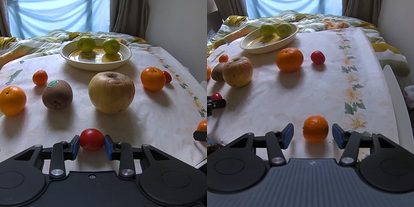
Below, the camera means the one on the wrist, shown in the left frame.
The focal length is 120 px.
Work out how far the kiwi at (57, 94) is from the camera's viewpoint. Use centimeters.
17.4
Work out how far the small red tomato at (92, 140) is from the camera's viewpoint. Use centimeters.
13.4
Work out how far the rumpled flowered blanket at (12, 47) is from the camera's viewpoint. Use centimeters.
69.2
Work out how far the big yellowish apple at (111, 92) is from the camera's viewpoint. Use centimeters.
15.3
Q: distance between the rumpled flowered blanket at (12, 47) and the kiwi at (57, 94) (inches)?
36.0
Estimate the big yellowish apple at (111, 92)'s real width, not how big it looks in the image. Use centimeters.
6.9
